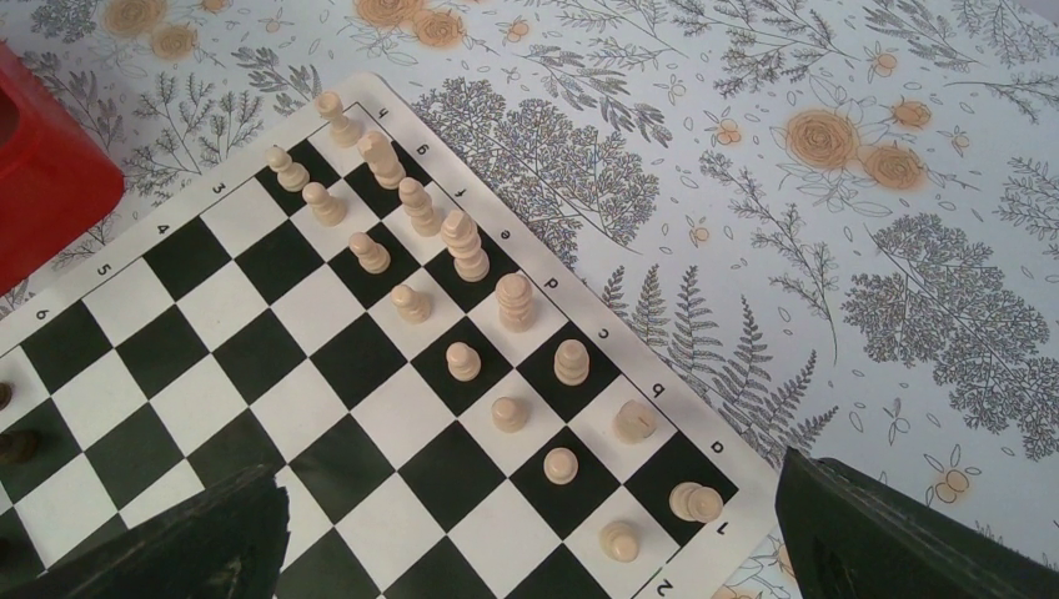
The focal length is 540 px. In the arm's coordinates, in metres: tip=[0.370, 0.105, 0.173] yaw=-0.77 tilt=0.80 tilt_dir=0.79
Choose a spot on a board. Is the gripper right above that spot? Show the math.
Board: pixel (215, 355)
Spot straight below the gripper: (545, 501)
Error right in the picture ~ -0.170 m
Error up in the picture ~ 0.071 m
Picture right, in the arm's axes = (cos(yaw), sin(yaw)) = (cos(-0.77), sin(-0.77)) = (0.718, -0.696)
Picture up, in the arm's axes = (-sin(yaw), cos(yaw)) = (0.696, 0.718)
Move = error right * picture right + error up * picture up = -0.170 * (0.718, -0.696) + 0.071 * (0.696, 0.718) = (-0.073, 0.169) m
Target = tip + move = (0.370, 0.105) + (-0.073, 0.169) = (0.297, 0.274) m
Length of the move = sqrt((-0.073)**2 + 0.169**2) = 0.184 m
Lined up (within 0.02 m)? 0.184 >= 0.02, so no
